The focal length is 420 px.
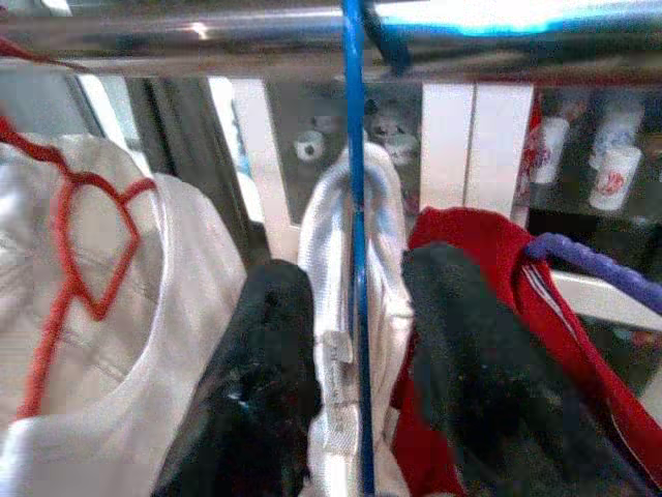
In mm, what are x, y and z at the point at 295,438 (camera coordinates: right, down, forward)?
(-6, 30, 63)

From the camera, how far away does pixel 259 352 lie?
66 millimetres

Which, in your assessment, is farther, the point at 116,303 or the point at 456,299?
the point at 116,303

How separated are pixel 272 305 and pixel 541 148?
2.036 feet

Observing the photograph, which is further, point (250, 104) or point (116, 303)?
point (250, 104)

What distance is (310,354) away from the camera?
7.4cm

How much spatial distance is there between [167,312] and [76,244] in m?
0.068

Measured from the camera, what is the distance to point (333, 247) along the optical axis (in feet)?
0.464

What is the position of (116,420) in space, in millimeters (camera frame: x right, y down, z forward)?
(-109, 89, 209)

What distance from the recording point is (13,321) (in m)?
0.214

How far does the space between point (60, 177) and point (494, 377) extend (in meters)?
0.291

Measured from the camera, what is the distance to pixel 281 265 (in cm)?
9.9

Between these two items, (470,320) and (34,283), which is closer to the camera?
(470,320)

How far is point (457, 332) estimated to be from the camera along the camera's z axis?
0.227ft

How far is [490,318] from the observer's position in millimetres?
69

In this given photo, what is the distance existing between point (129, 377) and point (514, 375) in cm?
21.2

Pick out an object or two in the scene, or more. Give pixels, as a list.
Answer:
- blue hanger [358,202]

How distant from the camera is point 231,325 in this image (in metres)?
0.075
